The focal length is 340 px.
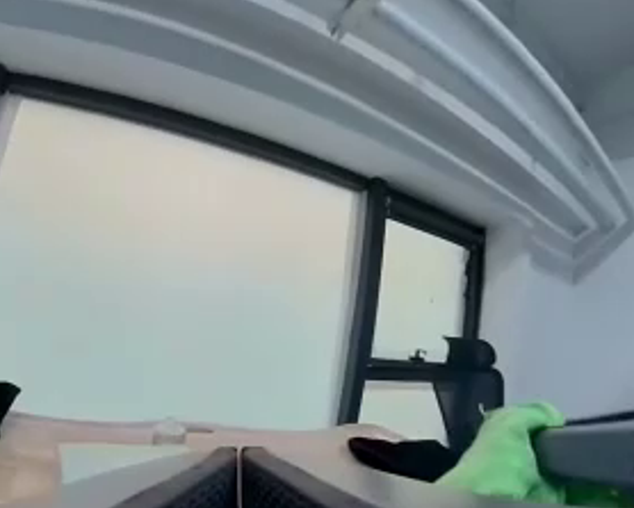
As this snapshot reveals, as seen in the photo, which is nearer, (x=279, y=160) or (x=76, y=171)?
(x=76, y=171)

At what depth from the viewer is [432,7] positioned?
2.963 feet

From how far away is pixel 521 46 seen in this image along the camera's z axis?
1008 millimetres

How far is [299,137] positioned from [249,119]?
0.208m

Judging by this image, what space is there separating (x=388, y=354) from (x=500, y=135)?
110.7cm

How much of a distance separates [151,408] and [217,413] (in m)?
0.255

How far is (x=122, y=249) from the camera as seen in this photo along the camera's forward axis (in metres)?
1.057

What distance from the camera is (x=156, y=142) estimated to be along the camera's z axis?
1155mm

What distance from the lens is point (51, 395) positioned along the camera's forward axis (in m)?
0.870

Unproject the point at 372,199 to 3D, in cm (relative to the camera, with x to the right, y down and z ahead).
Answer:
(25.5, -24.8, 159.2)

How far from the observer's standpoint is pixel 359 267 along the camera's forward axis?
5.091 ft

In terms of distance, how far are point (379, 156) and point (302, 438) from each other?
1.073 meters

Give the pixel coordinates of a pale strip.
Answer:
[119, 463]

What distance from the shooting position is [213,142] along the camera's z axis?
4.113ft

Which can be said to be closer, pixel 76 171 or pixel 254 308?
pixel 76 171

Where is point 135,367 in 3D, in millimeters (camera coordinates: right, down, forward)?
(-619, 398, 1039)

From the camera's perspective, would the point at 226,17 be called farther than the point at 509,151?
No

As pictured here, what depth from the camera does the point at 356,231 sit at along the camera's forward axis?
1593 millimetres
